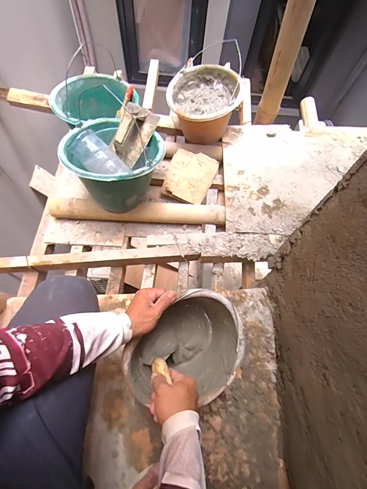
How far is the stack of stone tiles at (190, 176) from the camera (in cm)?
89.6
